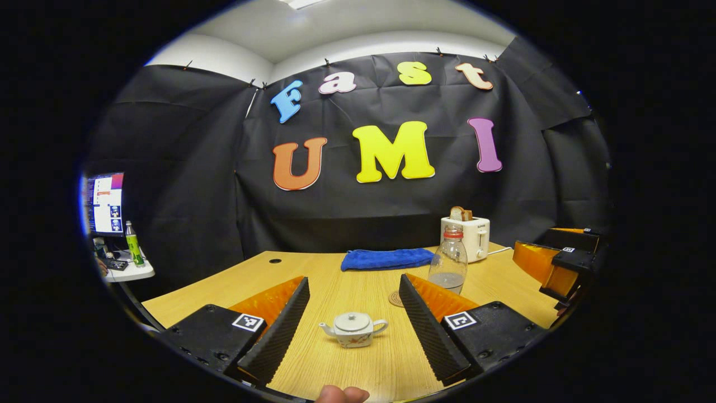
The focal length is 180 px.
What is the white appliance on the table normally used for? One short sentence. It is used for toasting slices of bread.
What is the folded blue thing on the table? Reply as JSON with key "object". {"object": "cloth"}
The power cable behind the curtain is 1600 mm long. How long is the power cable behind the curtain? 1600 mm
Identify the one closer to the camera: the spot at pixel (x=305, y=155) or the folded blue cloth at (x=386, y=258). That would be the folded blue cloth at (x=386, y=258).
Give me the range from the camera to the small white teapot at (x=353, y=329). About 0.181 m from the camera.
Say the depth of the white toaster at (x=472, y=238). About 0.459 m.
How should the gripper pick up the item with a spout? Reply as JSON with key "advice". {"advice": "Grip it gently, keep it level, and avoid knocking the spout or lid."}
